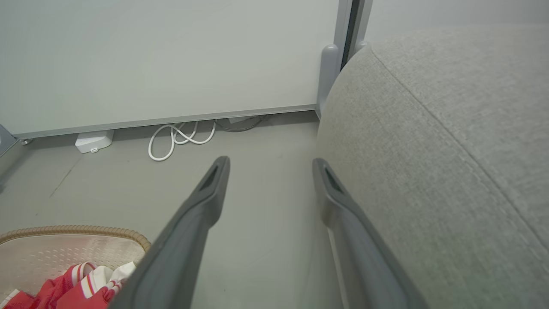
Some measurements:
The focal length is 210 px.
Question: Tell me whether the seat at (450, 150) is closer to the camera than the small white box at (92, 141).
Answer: yes

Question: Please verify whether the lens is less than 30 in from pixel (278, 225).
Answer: yes

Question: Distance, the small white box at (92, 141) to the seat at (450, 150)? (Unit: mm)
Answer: 818 mm

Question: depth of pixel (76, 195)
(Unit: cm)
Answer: 51.7 cm

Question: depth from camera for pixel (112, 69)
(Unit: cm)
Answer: 48.1 cm

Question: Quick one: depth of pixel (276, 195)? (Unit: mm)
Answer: 493 mm

